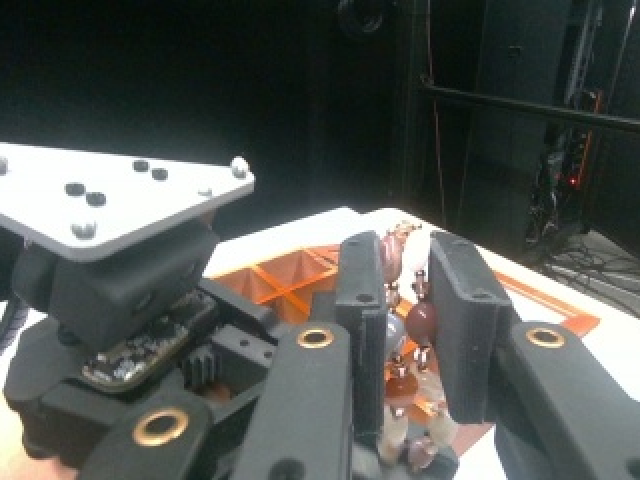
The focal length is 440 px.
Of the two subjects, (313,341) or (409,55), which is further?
(409,55)

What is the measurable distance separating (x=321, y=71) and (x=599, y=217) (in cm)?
149.4

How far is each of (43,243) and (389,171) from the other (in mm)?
1590

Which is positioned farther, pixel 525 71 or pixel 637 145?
pixel 637 145

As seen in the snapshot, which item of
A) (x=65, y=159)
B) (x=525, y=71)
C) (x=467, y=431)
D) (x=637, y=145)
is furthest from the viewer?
(x=637, y=145)

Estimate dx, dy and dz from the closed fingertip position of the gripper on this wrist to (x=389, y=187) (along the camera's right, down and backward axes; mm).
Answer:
(251, -212, -1555)

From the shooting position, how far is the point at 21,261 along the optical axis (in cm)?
12.5

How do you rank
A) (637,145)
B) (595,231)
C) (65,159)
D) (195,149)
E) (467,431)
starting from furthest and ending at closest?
(595,231), (637,145), (195,149), (467,431), (65,159)

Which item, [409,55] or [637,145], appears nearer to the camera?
[409,55]

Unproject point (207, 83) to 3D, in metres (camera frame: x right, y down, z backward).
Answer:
(-0.292, -0.410, -1.158)

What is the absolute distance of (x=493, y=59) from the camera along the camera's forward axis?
151.8 cm

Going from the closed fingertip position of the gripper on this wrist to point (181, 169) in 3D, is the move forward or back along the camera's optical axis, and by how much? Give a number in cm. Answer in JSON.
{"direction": "forward", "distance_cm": 2.7}

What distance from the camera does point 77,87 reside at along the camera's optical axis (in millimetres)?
998

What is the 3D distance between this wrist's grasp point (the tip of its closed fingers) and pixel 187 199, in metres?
0.060

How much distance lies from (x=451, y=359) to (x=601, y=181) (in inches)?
88.48

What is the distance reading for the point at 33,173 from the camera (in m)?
0.120

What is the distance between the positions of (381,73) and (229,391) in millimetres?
1476

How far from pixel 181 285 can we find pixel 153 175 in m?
0.036

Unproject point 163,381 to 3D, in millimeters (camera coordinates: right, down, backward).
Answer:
(-50, 45, -143)

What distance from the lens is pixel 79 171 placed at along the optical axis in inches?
4.94

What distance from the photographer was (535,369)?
0.195ft

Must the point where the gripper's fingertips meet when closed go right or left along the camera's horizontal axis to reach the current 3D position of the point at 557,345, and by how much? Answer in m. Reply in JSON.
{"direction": "right", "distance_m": 0.019}

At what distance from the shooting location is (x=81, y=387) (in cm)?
13.3

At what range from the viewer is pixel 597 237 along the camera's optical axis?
84.34 inches

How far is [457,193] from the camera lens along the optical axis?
5.515 ft

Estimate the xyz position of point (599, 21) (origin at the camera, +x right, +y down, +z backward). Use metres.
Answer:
(1.189, -0.935, -1.744)

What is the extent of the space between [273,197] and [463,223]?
0.832 metres
